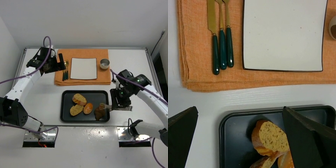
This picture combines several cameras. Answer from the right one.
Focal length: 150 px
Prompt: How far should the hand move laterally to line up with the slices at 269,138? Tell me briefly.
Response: About 0.06 meters right, I think.

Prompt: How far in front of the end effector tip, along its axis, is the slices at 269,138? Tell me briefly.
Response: 0.06 meters in the pointing direction.

